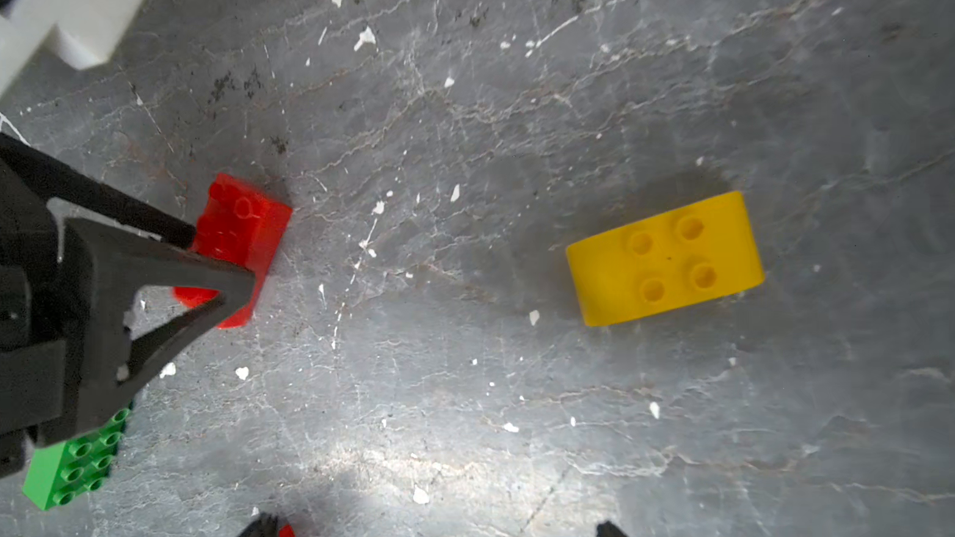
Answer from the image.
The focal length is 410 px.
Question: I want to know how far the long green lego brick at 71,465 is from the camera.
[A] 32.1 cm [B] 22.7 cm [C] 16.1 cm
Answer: B

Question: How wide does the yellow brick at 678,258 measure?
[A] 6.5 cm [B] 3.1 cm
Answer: B

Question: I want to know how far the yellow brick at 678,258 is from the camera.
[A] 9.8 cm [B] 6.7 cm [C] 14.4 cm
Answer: C

